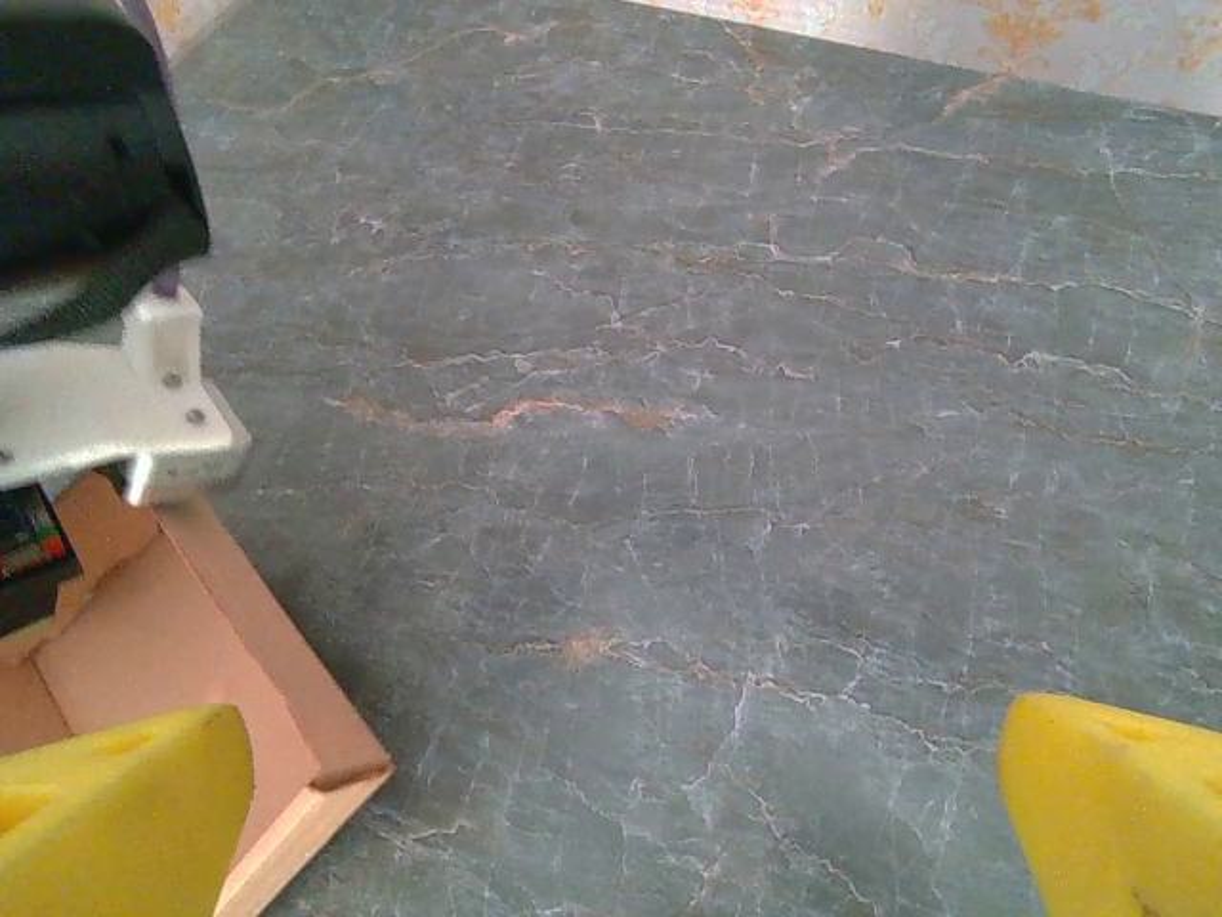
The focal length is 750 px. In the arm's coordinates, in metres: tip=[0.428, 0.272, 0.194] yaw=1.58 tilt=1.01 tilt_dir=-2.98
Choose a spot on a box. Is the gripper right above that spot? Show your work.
Box: pixel (167, 625)
Spot straight below the gripper: (742, 831)
Error right in the image ≈ -0.204 m
Error up in the image ≈ 0.068 m
Image right, in the arm's axes = (cos(yaw), sin(yaw)) = (cos(1.58), sin(1.58)) = (-0.009, 1.000)
Image up, in the arm's axes = (-sin(yaw), cos(yaw)) = (-1.000, -0.009)
Move = error right × image right + error up × image up = -0.204 × (-0.009, 1.000) + 0.068 × (-1.000, -0.009) = (-0.066, -0.205) m
Goal = tip + move = (0.428, 0.272) + (-0.066, -0.205) = (0.362, 0.067) m
Distance to move = √((-0.066)² + (-0.205)²) = 0.215 m
Lined up (within 0.02 m)? 0.215 ≥ 0.02, so no
